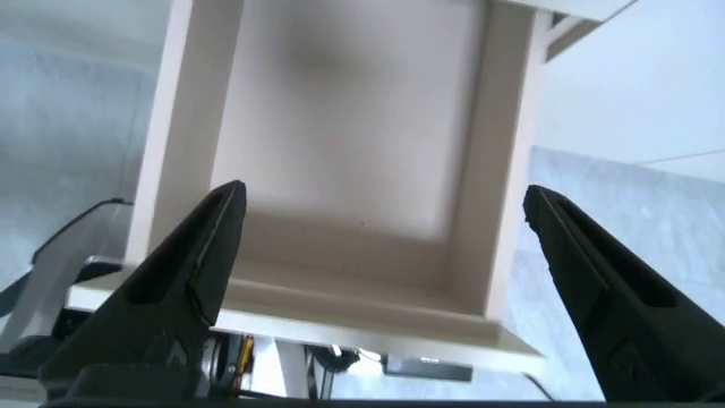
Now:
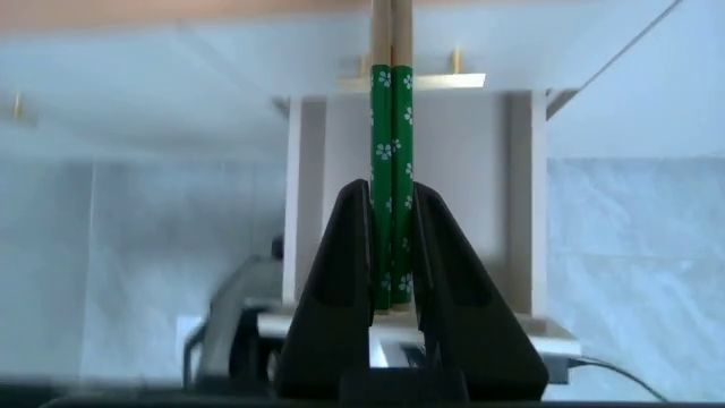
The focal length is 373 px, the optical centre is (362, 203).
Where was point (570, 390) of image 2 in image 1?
[470, 387]
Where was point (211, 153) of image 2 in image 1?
[63, 43]
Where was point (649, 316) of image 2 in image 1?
[556, 318]
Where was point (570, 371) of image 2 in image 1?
[474, 371]
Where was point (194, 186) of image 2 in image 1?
[41, 94]
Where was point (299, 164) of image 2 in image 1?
[181, 51]
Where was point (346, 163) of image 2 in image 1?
[260, 84]
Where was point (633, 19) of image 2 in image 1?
out of view
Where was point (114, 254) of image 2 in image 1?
out of view
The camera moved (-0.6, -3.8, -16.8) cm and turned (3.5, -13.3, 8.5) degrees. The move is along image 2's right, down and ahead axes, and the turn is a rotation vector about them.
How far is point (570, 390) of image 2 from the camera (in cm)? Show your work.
Same point in image 1: (470, 387)
Lens distortion: small
With the camera's turn undone = (470, 387) rotated by (-3.5, 13.3, -8.5) degrees = (612, 412)
Disparity in x = 612 − 570 = 42 px
Pixels from centre = 612 − 362 = 250 px
Depth = (focal length × move right − pixels from centre × move ahead) / disparity = (373 × (-0.6) − 250 × (-16.8)) / 42 = (-223.8 − (-4200)) / 42 = 3976.2 / 42 = 94.7 cm
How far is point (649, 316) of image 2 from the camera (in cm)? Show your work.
Same point in image 1: (556, 318)
Lens distortion: small
With the camera's turn undone = (556, 318) rotated by (-3.5, 13.3, -8.5) degrees = (711, 323)
Disparity in x = 711 − 649 = 62 px
Pixels from centre = 711 − 362 = 349 px
Depth = (focal length × move right − pixels from centre × move ahead) / disparity = (373 × (-0.6) − 349 × (-16.8)) / 62 = (-223.8 − (-5863.2)) / 62 = 5639.4 / 62 = 91.0 cm
